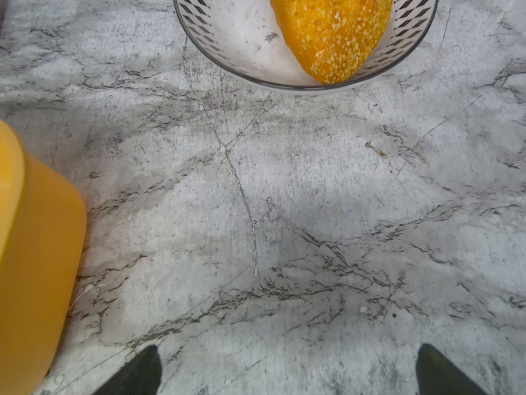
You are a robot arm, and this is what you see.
For alignment with the box at (x=3, y=236), is a left correction of the hand required? Yes.
How far away along the pointing direction is the box at (x=3, y=236) from the gripper fingertips? 0.039 m.
How much up-down offset separates the box at (x=3, y=236) from the TCP's approach line in the tool frame? Up by 0.025 m.
